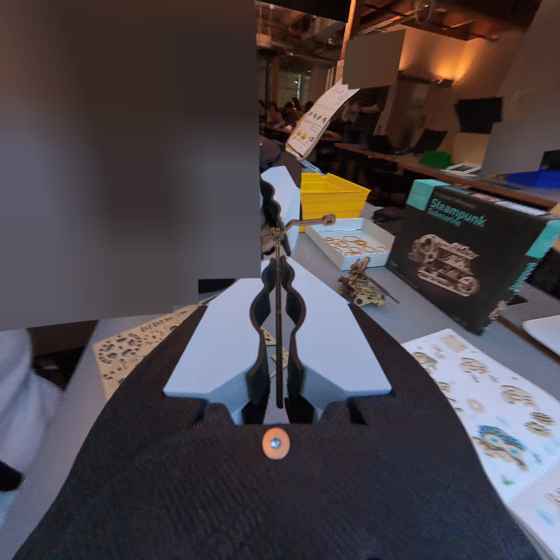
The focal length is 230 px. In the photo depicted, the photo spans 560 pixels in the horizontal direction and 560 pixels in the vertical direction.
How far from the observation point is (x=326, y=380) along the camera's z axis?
6.7cm

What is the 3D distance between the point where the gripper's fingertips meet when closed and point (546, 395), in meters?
0.348

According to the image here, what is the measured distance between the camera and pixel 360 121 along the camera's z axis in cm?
414.0

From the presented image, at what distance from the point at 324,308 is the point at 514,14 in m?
6.715

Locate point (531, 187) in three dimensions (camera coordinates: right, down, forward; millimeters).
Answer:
(1614, -597, 1509)

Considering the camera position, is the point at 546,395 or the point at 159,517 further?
the point at 546,395

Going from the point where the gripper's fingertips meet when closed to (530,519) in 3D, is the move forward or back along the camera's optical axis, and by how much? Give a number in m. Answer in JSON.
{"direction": "forward", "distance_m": 0.026}

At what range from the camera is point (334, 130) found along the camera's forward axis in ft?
13.731

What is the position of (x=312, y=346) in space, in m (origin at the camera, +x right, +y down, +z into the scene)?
(0.011, 0.022, 0.077)

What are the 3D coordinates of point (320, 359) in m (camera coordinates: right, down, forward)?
(0.013, 0.025, 0.073)

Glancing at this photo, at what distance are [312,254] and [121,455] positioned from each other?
0.483m

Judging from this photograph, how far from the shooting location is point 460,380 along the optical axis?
0.905 feet

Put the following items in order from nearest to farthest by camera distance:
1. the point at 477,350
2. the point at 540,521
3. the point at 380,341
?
1. the point at 380,341
2. the point at 540,521
3. the point at 477,350

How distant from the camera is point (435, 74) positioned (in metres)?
4.744

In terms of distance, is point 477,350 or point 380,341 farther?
point 477,350

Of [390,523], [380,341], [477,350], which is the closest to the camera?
[390,523]

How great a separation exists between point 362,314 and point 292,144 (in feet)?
4.663

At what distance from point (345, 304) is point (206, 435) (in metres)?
0.066

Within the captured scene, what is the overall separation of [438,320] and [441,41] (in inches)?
270.64

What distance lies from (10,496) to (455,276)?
0.536 metres

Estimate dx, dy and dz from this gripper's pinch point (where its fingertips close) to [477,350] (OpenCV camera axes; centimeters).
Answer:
(26.8, 10.8, 16.5)

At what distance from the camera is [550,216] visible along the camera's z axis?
0.260 m

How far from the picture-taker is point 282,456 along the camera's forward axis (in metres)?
0.050

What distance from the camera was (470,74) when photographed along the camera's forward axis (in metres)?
4.303

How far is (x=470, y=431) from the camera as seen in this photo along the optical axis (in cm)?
22.7

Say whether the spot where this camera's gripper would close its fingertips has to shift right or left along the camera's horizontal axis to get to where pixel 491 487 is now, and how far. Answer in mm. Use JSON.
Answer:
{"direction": "right", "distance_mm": 44}

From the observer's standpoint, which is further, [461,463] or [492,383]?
[492,383]
